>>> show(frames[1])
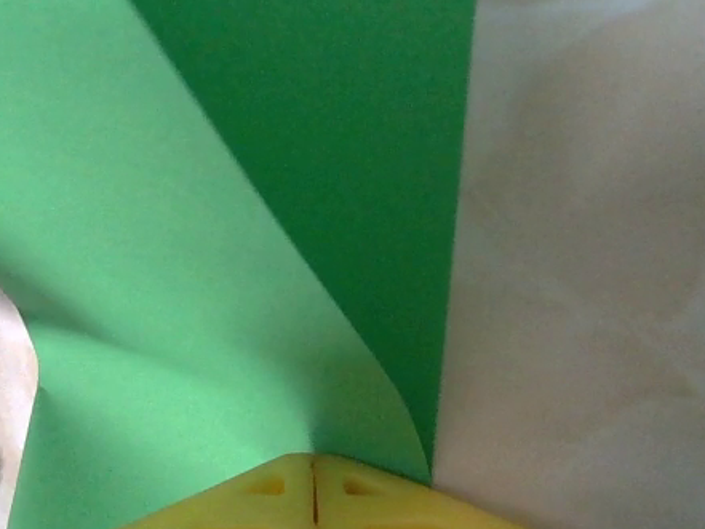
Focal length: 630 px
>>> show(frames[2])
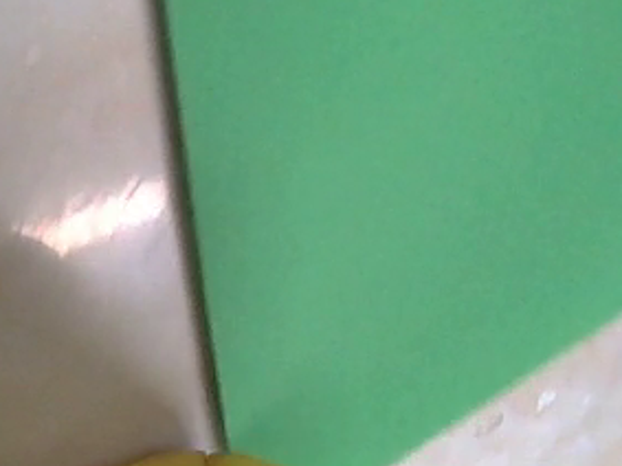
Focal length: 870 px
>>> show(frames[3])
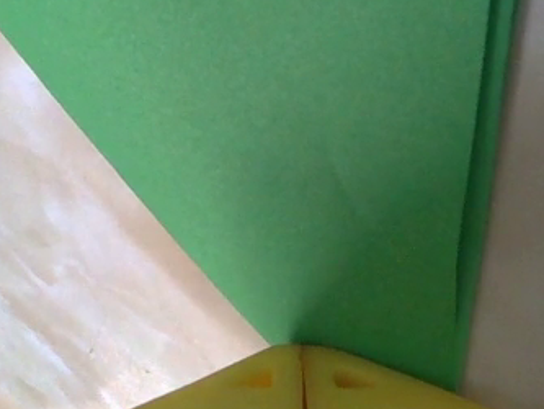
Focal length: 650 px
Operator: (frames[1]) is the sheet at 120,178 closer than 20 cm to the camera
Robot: Yes
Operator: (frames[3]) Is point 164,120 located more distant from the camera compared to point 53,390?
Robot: No
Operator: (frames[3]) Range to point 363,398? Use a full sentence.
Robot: The estimated depth of point 363,398 from the camera is 7.6 cm.
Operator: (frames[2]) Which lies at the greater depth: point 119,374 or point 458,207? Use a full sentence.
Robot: Of point 119,374 and point 458,207, the more remote from the camera is point 458,207.
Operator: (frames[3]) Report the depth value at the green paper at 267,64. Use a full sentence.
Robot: Judging by eye, the green paper at 267,64 is 6.8 cm from the camera.
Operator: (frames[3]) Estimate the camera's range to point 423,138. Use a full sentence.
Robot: From where the picture was taken, point 423,138 is about 6.3 cm away.
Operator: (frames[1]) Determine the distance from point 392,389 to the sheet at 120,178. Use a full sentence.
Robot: A straight line from point 392,389 to the sheet at 120,178 would be 5.6 cm long.
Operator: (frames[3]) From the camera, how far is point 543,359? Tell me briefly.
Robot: Point 543,359 sits 7.1 cm from the camera.
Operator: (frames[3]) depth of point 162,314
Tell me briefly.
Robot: The z-distance from the camera to point 162,314 is 11.3 cm.
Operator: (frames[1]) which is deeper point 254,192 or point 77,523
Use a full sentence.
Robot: Checking point 254,192 against point 77,523, the farther from the camera turns out to be point 77,523.
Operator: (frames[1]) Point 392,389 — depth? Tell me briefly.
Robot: The depth of point 392,389 is 8.1 cm.
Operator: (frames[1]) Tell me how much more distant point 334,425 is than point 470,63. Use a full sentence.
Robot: Point 334,425 sits deeper in the scene than point 470,63, by 2.6 cm.
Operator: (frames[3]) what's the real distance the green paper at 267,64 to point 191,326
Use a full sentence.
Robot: Measured in 3D, the distance from the green paper at 267,64 to point 191,326 is 5.5 cm.
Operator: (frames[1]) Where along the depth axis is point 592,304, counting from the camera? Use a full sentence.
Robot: Seen from the camera, point 592,304 lies at a depth of 6.3 cm.
